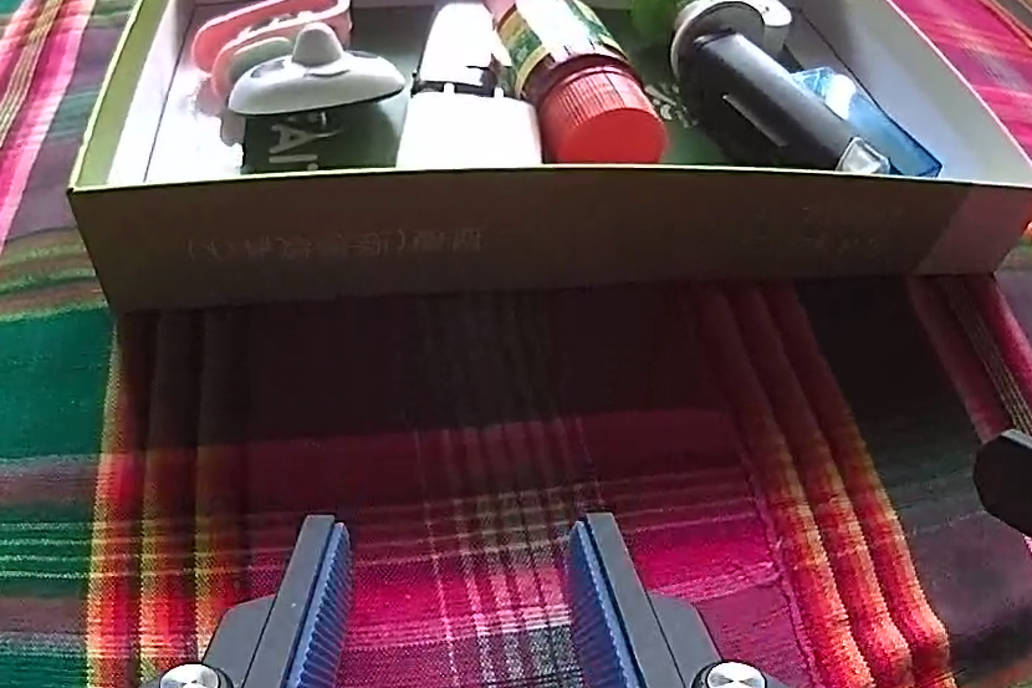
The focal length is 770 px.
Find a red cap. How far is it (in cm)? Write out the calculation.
Pixel: (596, 113)
Edge pixels: (538, 114), (656, 116)
Apparent span = √((656 − 538)² + (116 − 114)²) = 118 px
Real span ≈ 2.8 cm
Depth = focal length × real span / apparent span = 770 × 2.8 / 118 = 18.3 cm
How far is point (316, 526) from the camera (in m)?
0.110
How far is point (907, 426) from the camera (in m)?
0.155
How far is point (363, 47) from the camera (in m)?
0.228
